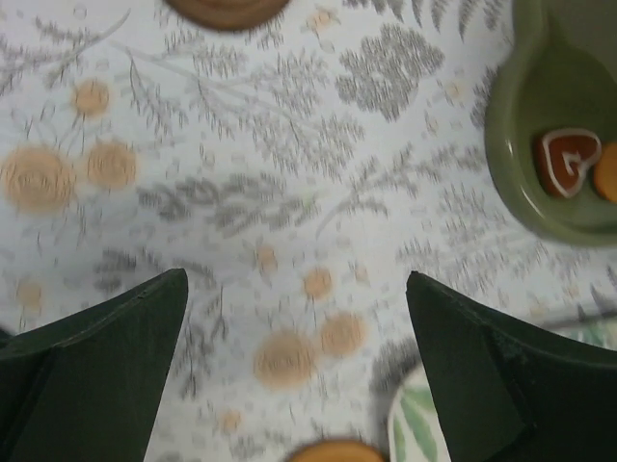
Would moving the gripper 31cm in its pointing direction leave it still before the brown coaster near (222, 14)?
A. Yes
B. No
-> B
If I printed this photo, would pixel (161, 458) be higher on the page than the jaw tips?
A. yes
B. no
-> B
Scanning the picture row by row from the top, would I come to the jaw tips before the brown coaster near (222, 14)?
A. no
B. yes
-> A
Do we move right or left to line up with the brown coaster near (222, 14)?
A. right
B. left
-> B
